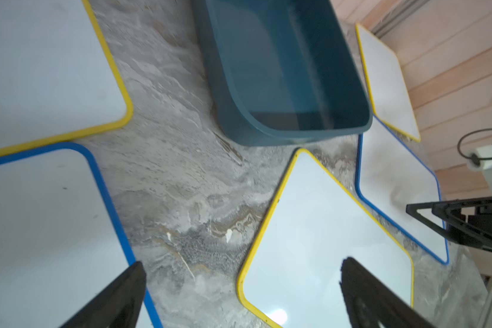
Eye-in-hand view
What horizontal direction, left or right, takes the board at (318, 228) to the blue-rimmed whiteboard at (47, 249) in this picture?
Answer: Left.
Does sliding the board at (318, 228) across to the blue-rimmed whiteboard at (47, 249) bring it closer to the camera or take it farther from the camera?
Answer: Closer.
